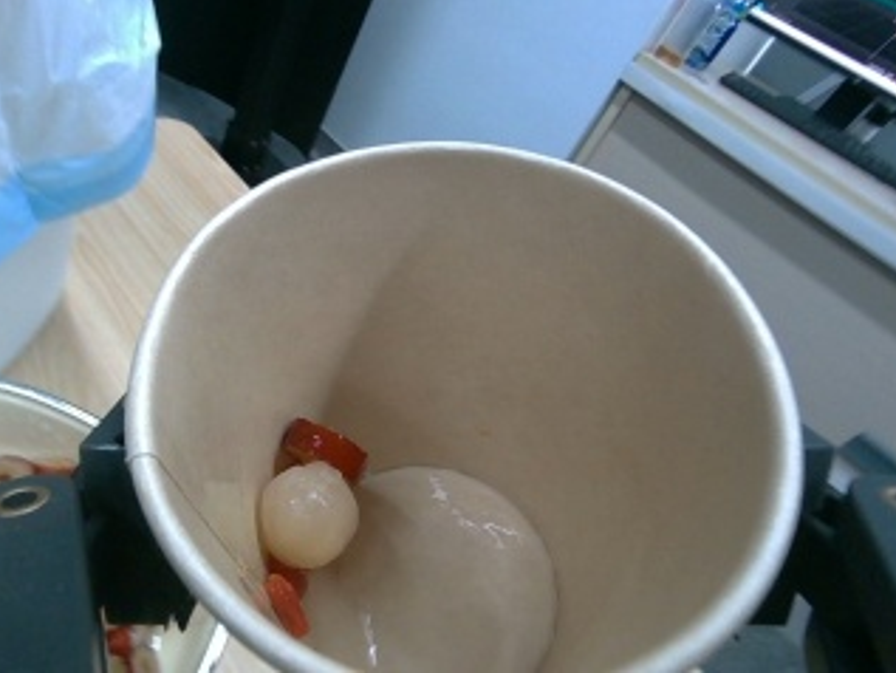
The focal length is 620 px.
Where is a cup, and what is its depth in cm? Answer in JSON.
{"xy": [566, 346], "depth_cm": 11.1}
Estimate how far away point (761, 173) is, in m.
1.152
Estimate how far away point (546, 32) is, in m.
1.379
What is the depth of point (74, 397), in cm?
37.2
